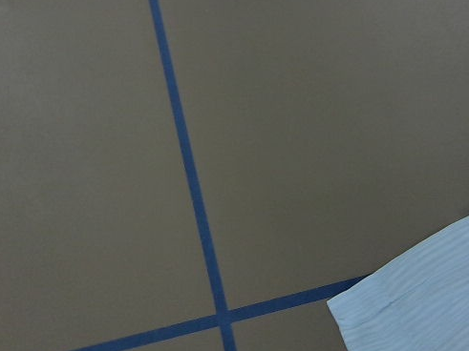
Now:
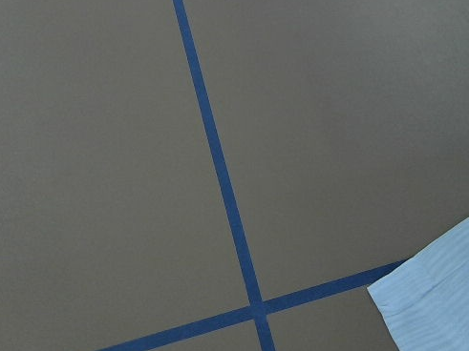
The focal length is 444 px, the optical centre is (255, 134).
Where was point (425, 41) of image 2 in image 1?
out of view
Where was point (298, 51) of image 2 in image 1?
[352, 36]
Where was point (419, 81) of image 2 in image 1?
out of view
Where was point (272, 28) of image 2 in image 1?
[328, 8]
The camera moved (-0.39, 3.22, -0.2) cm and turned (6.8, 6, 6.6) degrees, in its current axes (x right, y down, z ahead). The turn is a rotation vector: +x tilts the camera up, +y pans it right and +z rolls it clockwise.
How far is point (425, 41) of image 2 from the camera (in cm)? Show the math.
In image 1: out of view, so can't triangulate
Depth ≈ 43.9 cm
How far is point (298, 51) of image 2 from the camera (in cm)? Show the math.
In image 1: (352, 36)
Lens distortion: small
Corrected for the turn = (352, 36) rotated by (-6.8, -6, -6.6) degrees = (294, 84)
Shift in y = 84 - 51 = 33 px
Pixels from centre = 84 - 134 = -50 px
Depth = (focal length × move down - pixels from centre × move ahead) / shift = (444 × 3.22 - (-50) × (-0.2)) / 33 = (1429.68 - 10) / 33 = 1419.68 / 33 = 43.0 cm
